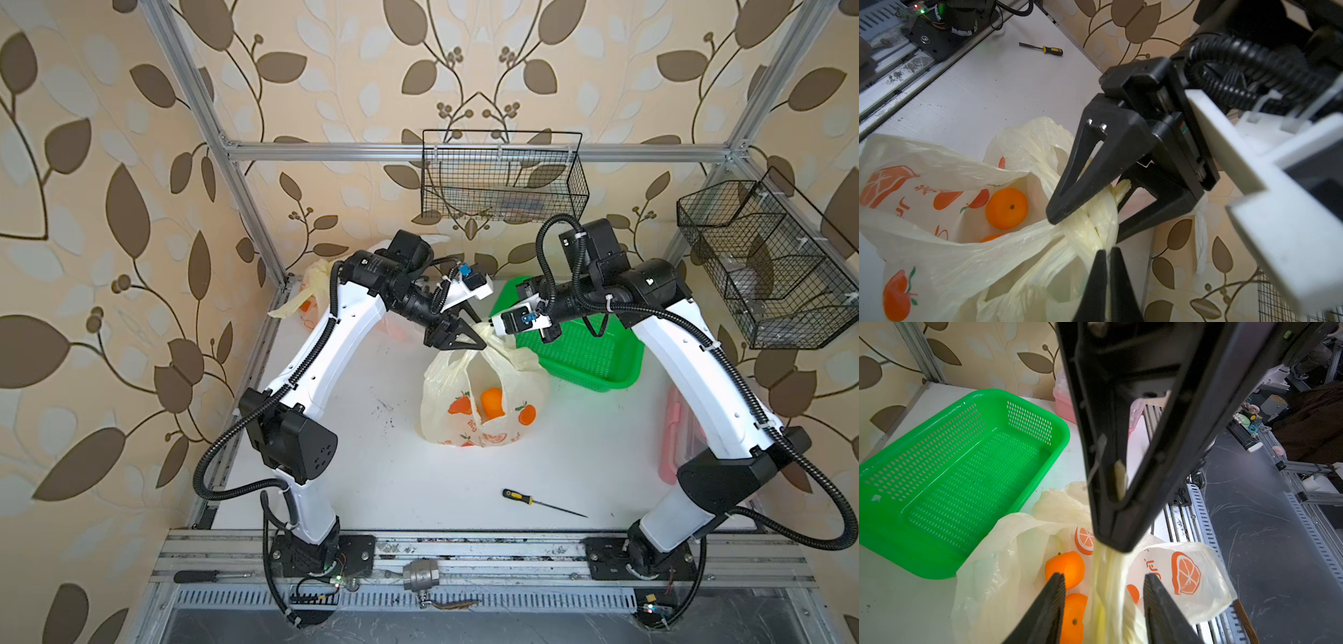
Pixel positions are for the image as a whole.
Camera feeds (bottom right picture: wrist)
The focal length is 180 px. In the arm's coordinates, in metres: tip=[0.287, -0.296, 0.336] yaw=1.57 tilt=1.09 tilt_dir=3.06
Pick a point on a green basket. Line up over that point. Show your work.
Green basket: pixel (927, 543)
Spot straight below the gripper: (1079, 608)
Error right in the picture ≈ -0.297 m
Error up in the picture ≈ 0.095 m
Picture right, in the arm's axes = (cos(yaw), sin(yaw)) = (cos(1.57), sin(1.57)) = (0.001, 1.000)
Picture up, in the arm's axes = (-sin(yaw), cos(yaw)) = (-1.000, 0.001)
Move = error right · picture right + error up · picture up = -0.297 · (0.001, 1.000) + 0.095 · (-1.000, 0.001) = (-0.095, -0.297) m
Goal = tip + move = (0.287, -0.296) + (-0.095, -0.297) = (0.192, -0.593) m
Distance to move = √((-0.095)² + (-0.297)²) = 0.312 m
Already lined up (within 0.02 m)? 0.312 ≥ 0.02, so no
